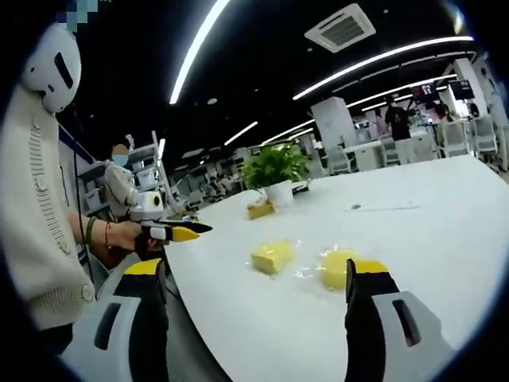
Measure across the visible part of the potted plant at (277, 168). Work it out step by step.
Physical size ≈ 28.4 cm
Edge pixels: (264, 189), (292, 146)
Size in pixels = √((292 − 264)² + (189 − 146)²) = 51 px
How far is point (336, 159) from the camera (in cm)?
326.9
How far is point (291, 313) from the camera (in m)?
0.22
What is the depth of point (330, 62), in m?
2.70
